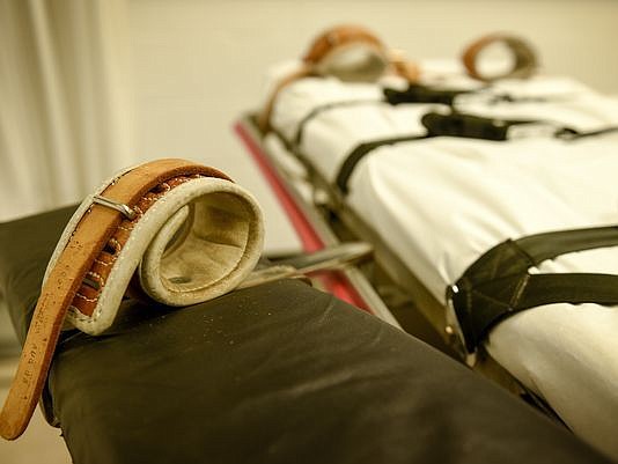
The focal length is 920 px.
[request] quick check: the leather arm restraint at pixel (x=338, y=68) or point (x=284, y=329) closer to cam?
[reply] point (x=284, y=329)
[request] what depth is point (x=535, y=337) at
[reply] 75.0cm
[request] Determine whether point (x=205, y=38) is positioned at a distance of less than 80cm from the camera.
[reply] no
